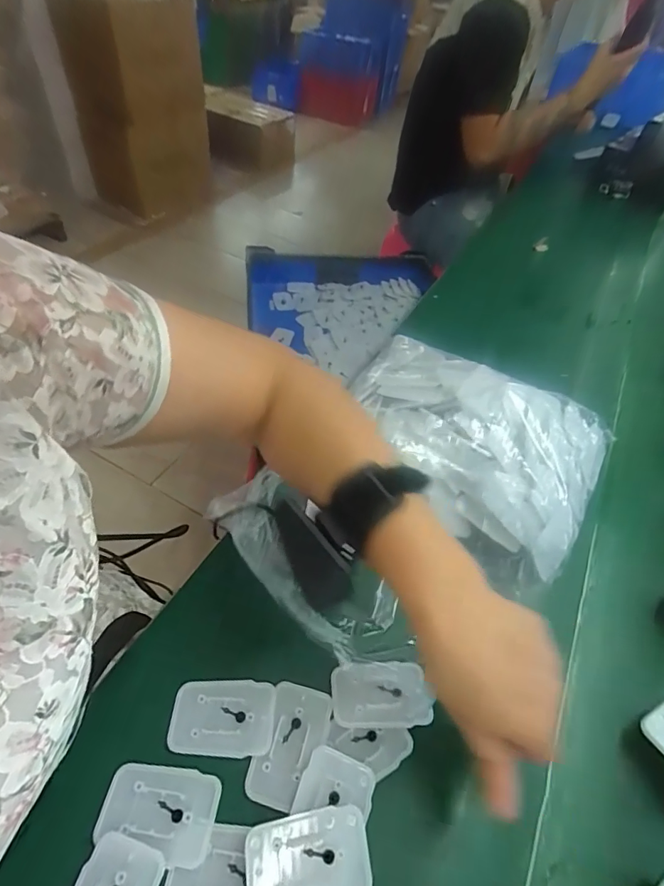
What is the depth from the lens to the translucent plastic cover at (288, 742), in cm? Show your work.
Edges: (309, 687), (268, 807)
Actual span parallel to the image plane ≈ 8.5 cm
Span in pixels = √((309 − 268)² + (807 − 687)²) = 127 px
Focal length ≈ 450 px
Depth = focal length × actual span ÷ span in pixels = 450 × 8.5 ÷ 127 = 30.1 cm
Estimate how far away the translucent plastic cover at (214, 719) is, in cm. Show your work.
Edges: (170, 719), (274, 719)
Actual span parallel to the image plane ≈ 7.1 cm
Span in pixels = 274 − 170 = 104 px
Depth = focal length × actual span ÷ span in pixels = 450 × 7.1 ÷ 104 = 30.7 cm
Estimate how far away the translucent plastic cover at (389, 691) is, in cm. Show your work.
Edges: (331, 696), (432, 697)
Actual span parallel to the image plane ≈ 7.3 cm
Span in pixels = √((432 − 331)² + (697 − 696)²) = 101 px
Depth = focal length × actual span ÷ span in pixels = 450 × 7.3 ÷ 101 = 32.5 cm
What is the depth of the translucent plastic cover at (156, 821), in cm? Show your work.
Edges: (106, 794), (212, 829)
Actual span parallel to the image plane ≈ 6.8 cm
Span in pixels = √((212 − 106)² + (829 − 794)²) = 112 px
Depth = focal length × actual span ÷ span in pixels = 450 × 6.8 ÷ 112 = 27.3 cm
